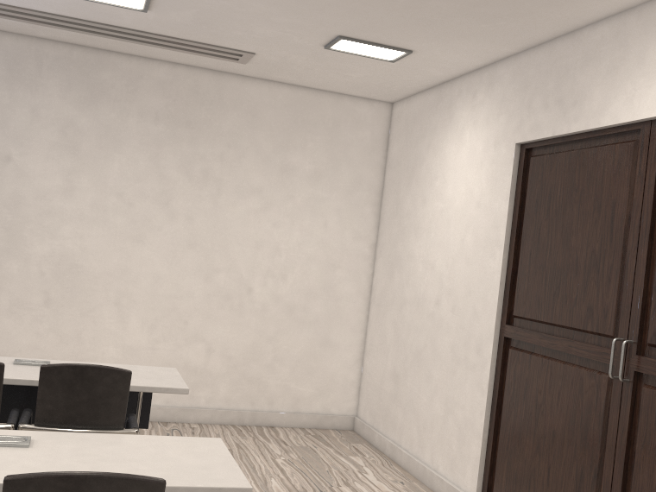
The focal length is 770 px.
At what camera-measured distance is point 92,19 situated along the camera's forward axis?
5233 millimetres

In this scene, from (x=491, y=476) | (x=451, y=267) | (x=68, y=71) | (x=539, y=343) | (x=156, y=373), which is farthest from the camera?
(x=68, y=71)

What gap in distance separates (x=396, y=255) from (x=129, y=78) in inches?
102

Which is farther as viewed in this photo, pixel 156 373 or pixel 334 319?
pixel 334 319

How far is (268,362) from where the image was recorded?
6.56 m

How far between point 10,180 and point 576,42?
4.21m

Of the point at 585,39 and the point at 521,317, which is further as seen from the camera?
the point at 521,317

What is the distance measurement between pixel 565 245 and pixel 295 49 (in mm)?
2382

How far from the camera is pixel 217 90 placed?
637cm

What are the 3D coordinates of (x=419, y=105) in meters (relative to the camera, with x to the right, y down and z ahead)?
(0.75, -1.15, 6.26)

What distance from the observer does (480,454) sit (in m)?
4.75

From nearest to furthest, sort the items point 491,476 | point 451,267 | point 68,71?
1. point 491,476
2. point 451,267
3. point 68,71

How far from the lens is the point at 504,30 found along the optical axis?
444 cm

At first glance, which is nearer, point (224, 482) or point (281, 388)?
point (224, 482)

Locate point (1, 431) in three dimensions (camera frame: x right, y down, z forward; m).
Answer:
(-1.12, 0.64, 2.64)

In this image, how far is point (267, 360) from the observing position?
258 inches

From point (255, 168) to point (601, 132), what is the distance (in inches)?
126

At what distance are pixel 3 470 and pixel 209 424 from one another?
4.23m

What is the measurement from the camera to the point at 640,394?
141 inches

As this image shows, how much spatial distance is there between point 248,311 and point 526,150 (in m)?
2.84

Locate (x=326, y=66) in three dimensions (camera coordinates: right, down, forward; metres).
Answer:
(-0.01, -1.36, 5.77)

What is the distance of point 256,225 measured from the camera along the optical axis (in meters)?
6.50

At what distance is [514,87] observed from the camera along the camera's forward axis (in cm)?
486
